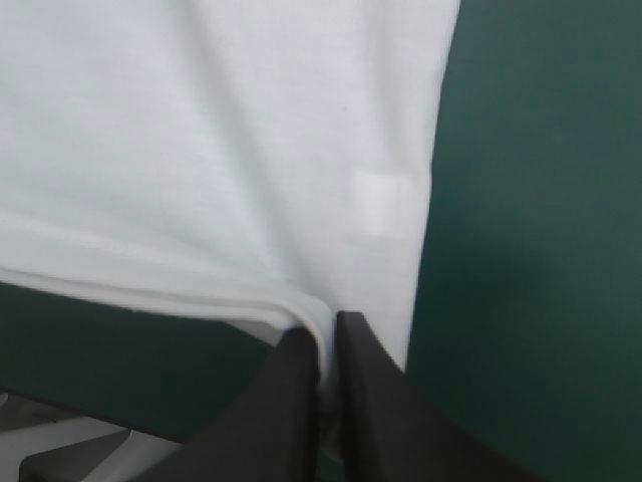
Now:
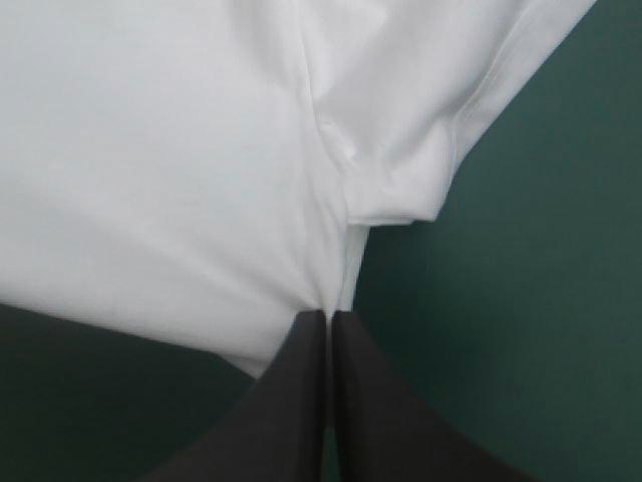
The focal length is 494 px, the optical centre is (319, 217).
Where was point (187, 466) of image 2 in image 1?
on the gripper
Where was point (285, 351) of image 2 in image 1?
on the gripper
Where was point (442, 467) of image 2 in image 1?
on the gripper
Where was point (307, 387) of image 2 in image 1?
on the gripper
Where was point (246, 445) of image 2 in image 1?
on the gripper
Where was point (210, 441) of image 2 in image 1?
on the gripper
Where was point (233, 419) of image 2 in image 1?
on the gripper
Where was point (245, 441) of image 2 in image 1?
on the gripper
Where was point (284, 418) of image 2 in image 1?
on the gripper
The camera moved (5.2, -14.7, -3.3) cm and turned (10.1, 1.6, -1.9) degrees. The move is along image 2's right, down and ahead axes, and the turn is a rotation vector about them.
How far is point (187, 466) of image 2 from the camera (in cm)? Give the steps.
In image 1: it moves with the camera, so can't triangulate
Depth by eye ≈ 6.2 cm
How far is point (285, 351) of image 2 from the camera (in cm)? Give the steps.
In image 1: it moves with the camera, so can't triangulate
Depth by eye ≈ 9.7 cm
